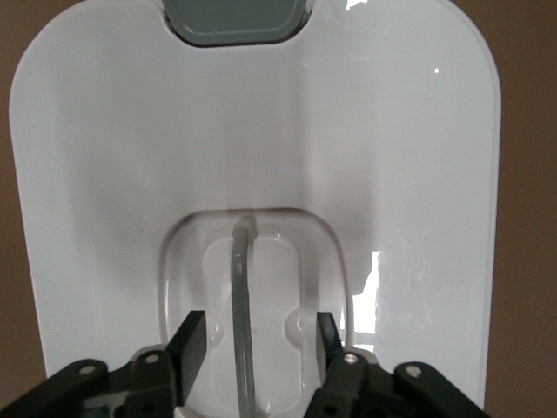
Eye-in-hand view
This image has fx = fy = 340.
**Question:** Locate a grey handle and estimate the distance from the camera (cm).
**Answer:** x=242, y=287, 16 cm

